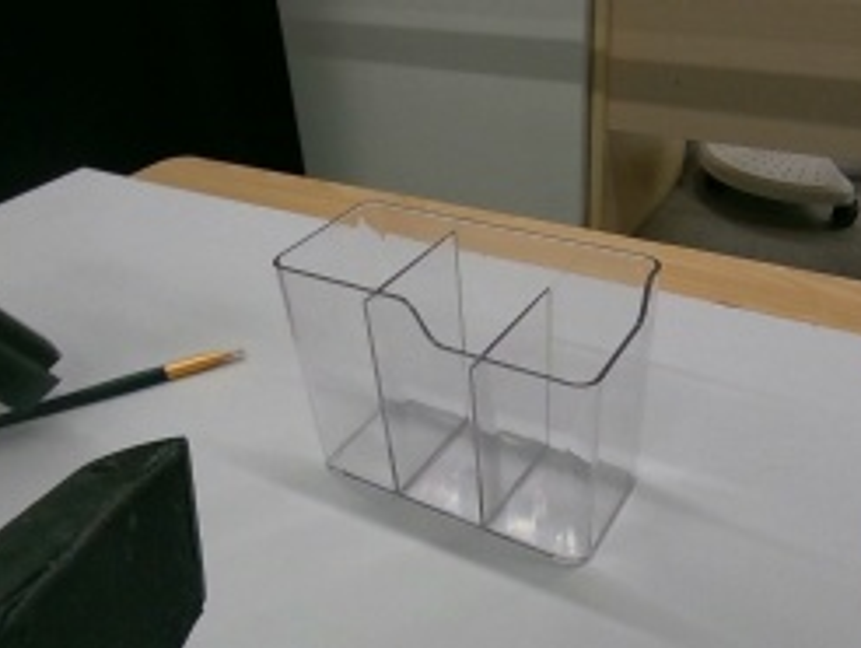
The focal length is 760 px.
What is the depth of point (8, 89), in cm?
130.6
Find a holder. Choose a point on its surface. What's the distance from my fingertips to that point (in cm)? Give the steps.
Where the fingertips would meet: at (531, 464), depth ≈ 11.2 cm
Holder: at (484, 369), depth ≈ 24.6 cm
Forward = object depth − fingertip depth = 24.6 − 11.2 = 13.4 cm
Right of the fingertips ≈ -0.4 cm
Down from the fingertips ≈ -2.3 cm
Distance = √(forward² + right² + down²) = √(13.4² + (-0.4)² + (-2.3)²) = 13.6 cm
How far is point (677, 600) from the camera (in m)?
0.269
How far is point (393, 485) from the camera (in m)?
0.314
